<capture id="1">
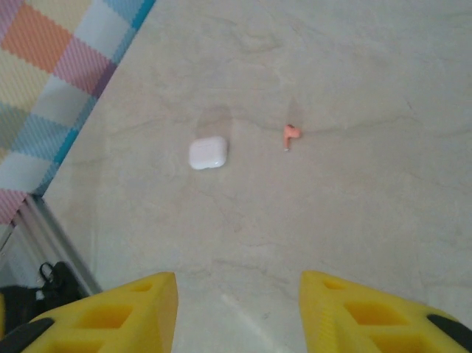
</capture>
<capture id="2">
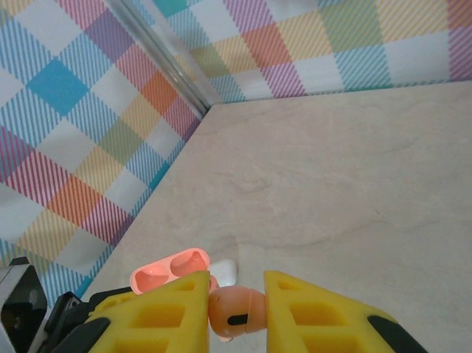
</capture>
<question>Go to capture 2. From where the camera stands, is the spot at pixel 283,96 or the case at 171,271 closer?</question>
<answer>the case at 171,271</answer>
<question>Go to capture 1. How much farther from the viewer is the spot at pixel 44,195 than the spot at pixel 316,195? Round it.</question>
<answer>27 centimeters</answer>
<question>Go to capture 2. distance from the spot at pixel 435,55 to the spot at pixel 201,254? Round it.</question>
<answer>49 centimeters</answer>
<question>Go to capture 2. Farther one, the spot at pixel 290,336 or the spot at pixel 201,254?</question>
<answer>the spot at pixel 201,254</answer>
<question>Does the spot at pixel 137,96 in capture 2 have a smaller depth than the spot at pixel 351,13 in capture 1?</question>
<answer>no</answer>
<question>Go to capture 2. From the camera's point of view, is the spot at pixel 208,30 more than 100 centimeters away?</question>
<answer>no</answer>
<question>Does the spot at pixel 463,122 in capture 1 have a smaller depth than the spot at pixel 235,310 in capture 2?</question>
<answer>no</answer>
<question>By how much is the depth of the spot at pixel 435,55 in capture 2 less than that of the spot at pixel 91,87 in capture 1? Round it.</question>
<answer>17 centimeters</answer>
